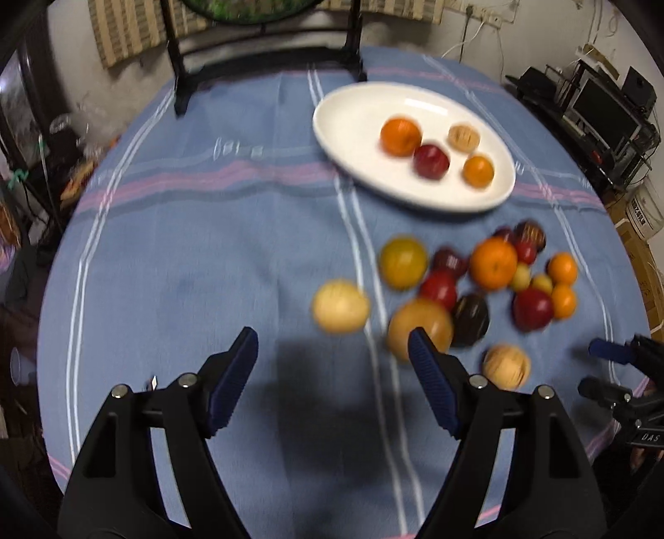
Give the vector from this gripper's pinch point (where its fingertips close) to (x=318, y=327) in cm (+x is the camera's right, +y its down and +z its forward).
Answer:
(-0.9, 1.1, 4.8)

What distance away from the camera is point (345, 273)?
20.3cm

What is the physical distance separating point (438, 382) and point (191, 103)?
1.721ft

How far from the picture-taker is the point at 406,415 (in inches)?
5.92

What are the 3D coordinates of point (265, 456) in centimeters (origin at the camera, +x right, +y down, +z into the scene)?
(-4.5, 13.1, 13.2)

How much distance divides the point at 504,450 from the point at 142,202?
0.43 metres

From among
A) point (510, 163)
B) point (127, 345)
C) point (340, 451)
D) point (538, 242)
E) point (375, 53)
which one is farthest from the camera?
point (375, 53)

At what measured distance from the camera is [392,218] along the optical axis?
0.764 ft

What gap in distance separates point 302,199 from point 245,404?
18.4 centimetres

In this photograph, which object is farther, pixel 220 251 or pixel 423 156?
pixel 423 156

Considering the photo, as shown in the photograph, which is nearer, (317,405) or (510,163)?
(317,405)

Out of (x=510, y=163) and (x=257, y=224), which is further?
(x=510, y=163)

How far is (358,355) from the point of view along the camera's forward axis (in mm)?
170

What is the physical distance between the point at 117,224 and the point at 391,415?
329 mm

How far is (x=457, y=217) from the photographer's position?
0.777ft

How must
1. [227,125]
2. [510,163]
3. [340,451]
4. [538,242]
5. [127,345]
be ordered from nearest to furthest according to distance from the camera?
[340,451]
[127,345]
[538,242]
[510,163]
[227,125]

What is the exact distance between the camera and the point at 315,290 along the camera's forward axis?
0.633ft

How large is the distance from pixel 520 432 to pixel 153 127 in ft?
1.73

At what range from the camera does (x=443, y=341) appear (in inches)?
5.83

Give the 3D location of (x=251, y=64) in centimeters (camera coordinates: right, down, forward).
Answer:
(-15.2, -37.6, 35.6)

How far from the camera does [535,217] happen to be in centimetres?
24.3

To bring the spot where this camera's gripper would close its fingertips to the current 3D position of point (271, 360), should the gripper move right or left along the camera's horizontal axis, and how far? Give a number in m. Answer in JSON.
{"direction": "left", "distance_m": 0.042}

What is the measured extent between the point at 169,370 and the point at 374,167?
0.27 m

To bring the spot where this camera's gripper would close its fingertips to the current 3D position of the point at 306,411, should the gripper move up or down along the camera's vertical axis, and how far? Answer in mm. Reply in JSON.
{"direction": "down", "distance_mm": 65}

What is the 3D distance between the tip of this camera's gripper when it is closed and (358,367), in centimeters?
5.5

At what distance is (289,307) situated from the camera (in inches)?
7.28

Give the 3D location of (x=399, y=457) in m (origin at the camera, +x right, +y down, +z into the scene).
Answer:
(0.047, 0.135, 0.134)
